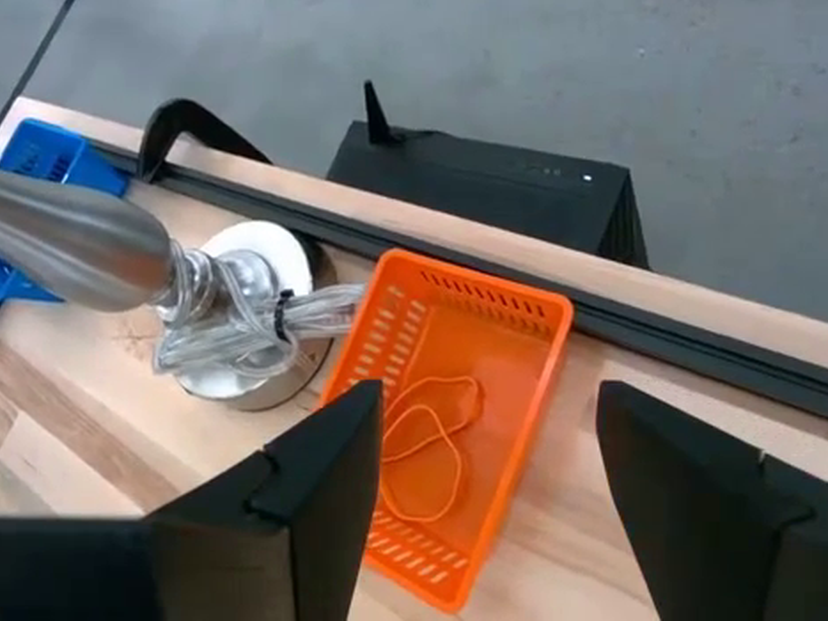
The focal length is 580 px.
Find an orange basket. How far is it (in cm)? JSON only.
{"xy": [458, 336], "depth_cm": 35.0}
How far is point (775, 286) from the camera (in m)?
1.094
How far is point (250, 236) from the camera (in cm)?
39.4
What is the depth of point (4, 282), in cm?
49.5
